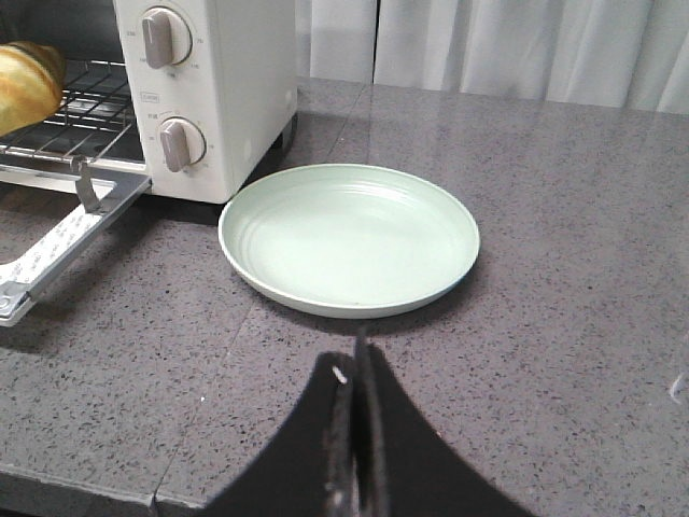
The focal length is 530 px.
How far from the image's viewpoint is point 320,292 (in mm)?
372

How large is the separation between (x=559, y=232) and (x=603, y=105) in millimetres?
345

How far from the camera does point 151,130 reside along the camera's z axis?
15.42 inches

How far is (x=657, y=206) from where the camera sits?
1.638ft

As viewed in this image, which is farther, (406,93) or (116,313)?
(406,93)

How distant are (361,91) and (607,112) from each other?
32.2cm

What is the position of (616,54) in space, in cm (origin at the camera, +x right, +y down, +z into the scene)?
(34.4, -23.9, 66.9)

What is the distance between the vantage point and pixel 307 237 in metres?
0.43

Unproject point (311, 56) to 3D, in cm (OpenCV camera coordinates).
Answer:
(-4.1, -26.5, 74.4)

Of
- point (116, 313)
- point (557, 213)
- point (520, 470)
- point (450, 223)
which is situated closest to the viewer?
point (520, 470)

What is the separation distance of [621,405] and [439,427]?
0.357 feet

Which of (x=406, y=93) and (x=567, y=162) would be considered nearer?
(x=567, y=162)

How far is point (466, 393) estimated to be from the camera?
31.0 centimetres

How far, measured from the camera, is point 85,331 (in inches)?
13.37

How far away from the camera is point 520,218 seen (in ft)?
1.55

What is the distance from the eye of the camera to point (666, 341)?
0.35 metres

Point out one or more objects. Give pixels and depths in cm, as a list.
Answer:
- pale green plate (350, 238): 43.0 cm

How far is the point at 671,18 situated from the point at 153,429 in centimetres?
71.3
